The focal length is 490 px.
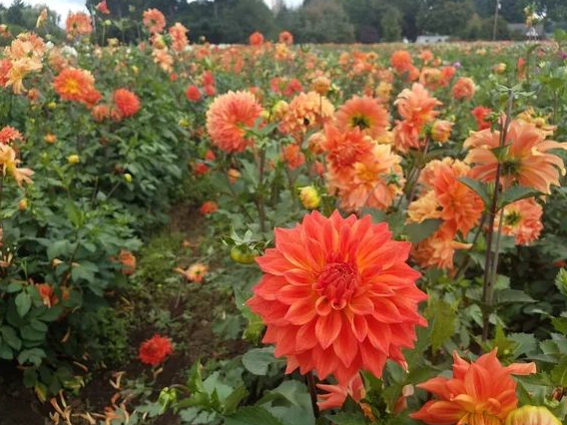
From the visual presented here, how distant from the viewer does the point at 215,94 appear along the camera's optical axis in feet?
14.5

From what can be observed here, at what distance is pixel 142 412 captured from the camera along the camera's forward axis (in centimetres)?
218

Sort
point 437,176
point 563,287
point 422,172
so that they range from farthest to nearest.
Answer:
point 422,172 → point 437,176 → point 563,287

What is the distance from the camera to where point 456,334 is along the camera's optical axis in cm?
160

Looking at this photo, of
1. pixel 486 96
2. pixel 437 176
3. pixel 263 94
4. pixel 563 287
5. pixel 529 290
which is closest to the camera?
pixel 563 287

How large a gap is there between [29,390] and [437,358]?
1763mm

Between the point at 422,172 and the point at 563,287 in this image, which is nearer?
the point at 563,287

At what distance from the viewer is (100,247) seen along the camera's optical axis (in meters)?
2.19

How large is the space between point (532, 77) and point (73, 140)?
2.71 meters

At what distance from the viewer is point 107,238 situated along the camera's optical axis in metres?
2.07

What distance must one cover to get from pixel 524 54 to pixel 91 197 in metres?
2.77

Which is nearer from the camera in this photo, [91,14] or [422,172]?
[422,172]

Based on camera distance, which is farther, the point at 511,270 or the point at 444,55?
the point at 444,55

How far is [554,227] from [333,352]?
69.2 inches

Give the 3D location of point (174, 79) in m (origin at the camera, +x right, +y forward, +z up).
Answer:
(-1.09, 4.93, 1.33)

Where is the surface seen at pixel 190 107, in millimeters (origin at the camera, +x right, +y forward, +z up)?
(-877, 4632, 990)

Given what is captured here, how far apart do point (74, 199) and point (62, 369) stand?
971 mm

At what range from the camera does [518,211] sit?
60.7 inches

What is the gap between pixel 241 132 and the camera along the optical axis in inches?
71.0

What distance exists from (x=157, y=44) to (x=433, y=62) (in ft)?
8.76

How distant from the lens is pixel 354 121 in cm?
167

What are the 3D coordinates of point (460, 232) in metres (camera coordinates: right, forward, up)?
(0.52, 1.45, -0.06)

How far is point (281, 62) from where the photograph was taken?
260 inches
